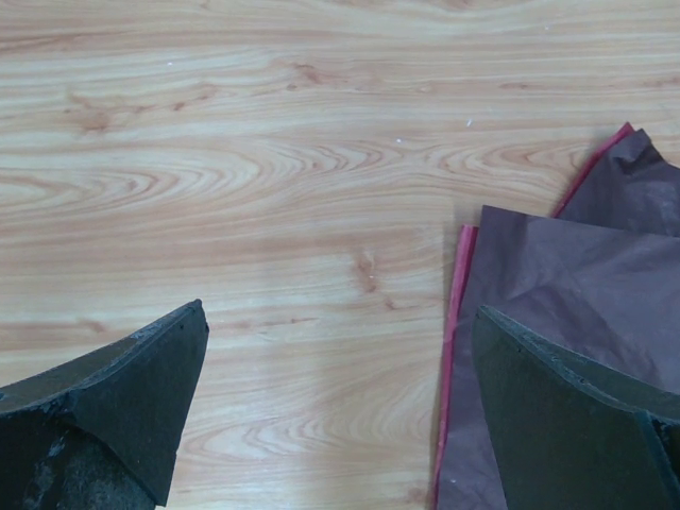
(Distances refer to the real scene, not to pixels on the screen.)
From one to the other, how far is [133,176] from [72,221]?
58 millimetres

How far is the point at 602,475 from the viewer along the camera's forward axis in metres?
0.074

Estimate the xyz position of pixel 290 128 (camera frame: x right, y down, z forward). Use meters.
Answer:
(-0.042, -0.107, 0.388)

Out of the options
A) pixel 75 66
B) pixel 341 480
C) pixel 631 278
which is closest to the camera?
pixel 341 480

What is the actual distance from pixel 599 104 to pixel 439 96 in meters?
0.146

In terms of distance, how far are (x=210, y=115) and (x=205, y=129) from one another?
1.3 centimetres

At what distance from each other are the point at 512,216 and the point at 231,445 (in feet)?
0.898

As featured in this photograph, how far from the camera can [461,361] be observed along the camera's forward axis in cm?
35.0

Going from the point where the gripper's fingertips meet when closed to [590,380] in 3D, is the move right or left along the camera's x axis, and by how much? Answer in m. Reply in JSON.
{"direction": "right", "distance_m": 0.048}

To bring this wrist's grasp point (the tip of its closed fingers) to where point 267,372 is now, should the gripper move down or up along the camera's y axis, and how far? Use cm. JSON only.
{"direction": "down", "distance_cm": 7.0}

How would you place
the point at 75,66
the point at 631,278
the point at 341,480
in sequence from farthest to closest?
the point at 75,66, the point at 631,278, the point at 341,480

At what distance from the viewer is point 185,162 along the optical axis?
37.7 cm

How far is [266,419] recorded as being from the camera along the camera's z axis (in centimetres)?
33.9

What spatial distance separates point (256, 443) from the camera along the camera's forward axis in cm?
33.5

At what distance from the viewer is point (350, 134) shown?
15.31 inches

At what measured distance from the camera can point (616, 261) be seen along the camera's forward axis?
0.356 metres

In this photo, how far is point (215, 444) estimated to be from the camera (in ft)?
1.093

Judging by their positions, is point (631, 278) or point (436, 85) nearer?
point (631, 278)

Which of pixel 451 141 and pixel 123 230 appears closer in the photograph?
pixel 123 230

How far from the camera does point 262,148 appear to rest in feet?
1.255

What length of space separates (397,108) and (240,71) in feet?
0.457

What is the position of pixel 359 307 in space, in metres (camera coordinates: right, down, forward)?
(0.015, 0.041, 0.359)

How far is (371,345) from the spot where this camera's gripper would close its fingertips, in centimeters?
21.2

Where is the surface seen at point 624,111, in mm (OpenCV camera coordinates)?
(254, -129, 406)

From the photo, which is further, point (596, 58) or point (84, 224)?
point (596, 58)

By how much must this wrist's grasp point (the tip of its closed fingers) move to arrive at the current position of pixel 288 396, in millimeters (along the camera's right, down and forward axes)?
(-38, 87, 193)

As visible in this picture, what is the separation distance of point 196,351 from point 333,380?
22.3 cm
